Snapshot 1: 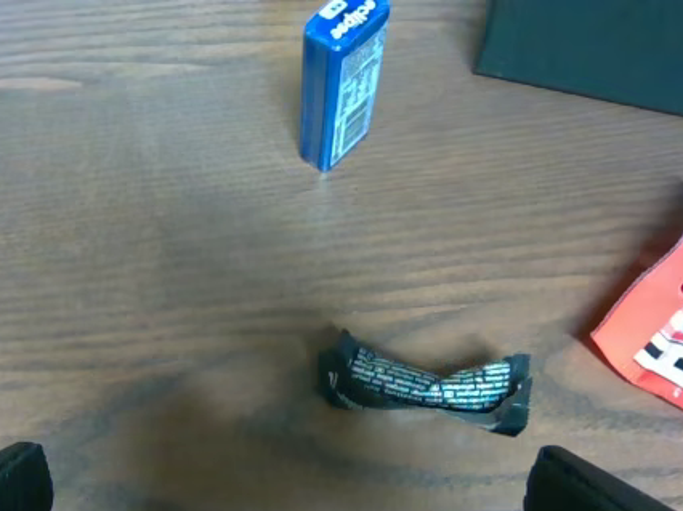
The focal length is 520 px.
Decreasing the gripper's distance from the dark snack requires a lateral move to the right.
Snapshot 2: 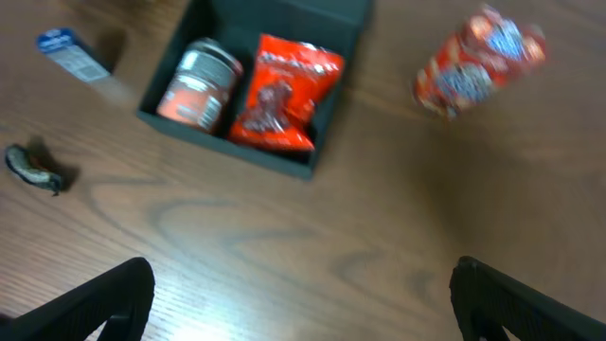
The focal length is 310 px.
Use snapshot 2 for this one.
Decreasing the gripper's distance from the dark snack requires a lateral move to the left.
